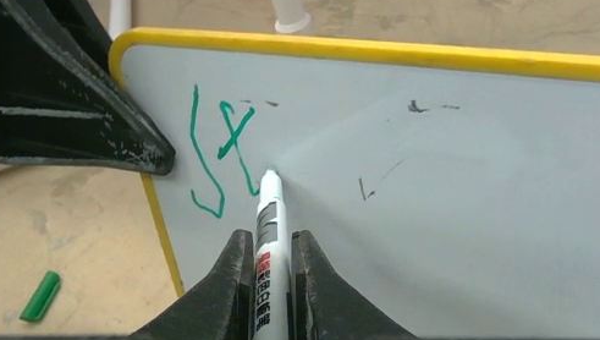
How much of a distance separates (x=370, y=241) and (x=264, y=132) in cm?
5.8

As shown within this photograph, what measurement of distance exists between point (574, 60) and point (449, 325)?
4.43 inches

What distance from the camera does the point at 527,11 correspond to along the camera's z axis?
499 millimetres

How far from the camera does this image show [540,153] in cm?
15.5

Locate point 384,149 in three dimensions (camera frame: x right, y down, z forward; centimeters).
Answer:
(2.8, -0.7, 17.9)

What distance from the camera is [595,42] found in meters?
0.452

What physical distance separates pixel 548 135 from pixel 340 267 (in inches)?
3.90

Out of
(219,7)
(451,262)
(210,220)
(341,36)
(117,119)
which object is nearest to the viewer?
(451,262)

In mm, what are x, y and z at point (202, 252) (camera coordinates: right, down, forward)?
(-48, 41, 258)

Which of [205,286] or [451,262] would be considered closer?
[205,286]

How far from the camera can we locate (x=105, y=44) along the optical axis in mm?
225

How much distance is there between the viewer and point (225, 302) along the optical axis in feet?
0.333

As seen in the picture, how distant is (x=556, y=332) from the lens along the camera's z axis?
185mm

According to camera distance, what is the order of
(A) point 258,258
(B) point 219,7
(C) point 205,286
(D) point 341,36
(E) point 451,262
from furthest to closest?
(B) point 219,7 → (D) point 341,36 → (E) point 451,262 → (A) point 258,258 → (C) point 205,286

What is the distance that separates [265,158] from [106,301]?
0.251m

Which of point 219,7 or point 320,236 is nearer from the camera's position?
point 320,236

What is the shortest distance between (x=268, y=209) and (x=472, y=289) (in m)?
0.081

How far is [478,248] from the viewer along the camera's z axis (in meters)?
0.182

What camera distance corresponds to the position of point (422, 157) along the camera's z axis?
0.174 m

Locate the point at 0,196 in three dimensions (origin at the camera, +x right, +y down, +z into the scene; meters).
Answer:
(-0.291, 0.026, 0.502)

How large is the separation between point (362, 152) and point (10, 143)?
146 millimetres

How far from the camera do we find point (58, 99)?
8.21 inches
